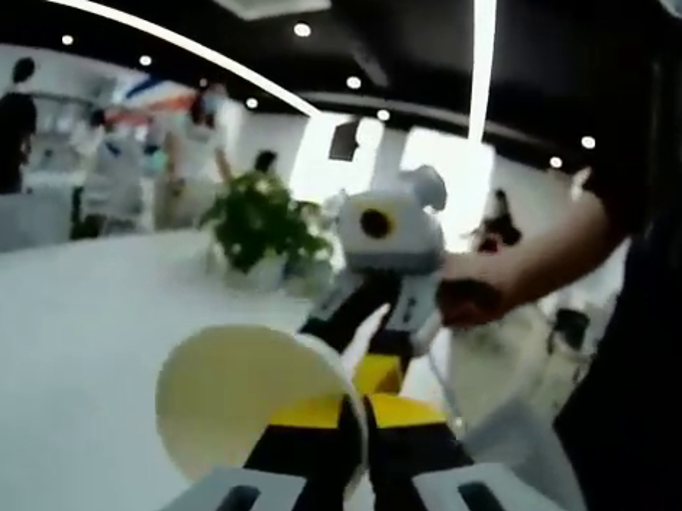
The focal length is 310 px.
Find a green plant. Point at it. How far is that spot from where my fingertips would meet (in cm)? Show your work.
Where the fingertips would meet: at (343, 382), depth ≈ 12.4 cm
Green plant: at (257, 219), depth ≈ 75.6 cm
Forward = object depth - fingertip depth = 75.6 - 12.4 = 63.2 cm
Right of the fingertips ≈ -23.4 cm
Down from the fingertips ≈ -16.4 cm
Distance = √(forward² + right² + down²) = √(63.2² + (-23.4)² + (-16.4)²) = 69.4 cm
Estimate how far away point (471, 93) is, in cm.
355.0
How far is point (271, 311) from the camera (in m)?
0.754
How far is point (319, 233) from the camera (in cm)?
89.2
